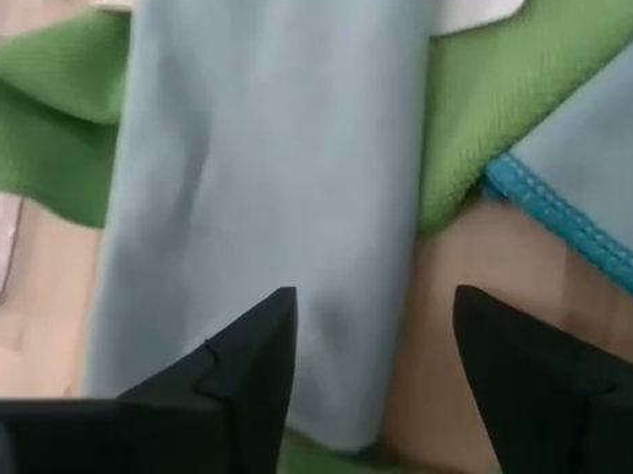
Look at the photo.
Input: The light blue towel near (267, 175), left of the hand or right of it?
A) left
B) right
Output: A
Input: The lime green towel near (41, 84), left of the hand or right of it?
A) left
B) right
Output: A
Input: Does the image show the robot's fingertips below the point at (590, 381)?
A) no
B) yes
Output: A
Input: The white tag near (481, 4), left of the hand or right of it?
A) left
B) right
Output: B
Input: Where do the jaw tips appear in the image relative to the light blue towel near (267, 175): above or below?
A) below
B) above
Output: A
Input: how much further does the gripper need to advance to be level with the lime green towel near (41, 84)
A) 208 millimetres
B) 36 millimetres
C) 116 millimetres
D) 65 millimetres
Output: D
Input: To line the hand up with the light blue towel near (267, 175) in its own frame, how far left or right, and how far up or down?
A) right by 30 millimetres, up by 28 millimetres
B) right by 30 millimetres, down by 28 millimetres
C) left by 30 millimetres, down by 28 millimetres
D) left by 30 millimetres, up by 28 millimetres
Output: D
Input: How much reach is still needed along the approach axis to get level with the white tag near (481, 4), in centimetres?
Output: 2.1 centimetres.
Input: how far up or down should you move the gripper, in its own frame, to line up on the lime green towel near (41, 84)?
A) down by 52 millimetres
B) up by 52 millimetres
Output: B
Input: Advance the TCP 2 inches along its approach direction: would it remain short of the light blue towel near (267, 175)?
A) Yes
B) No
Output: B
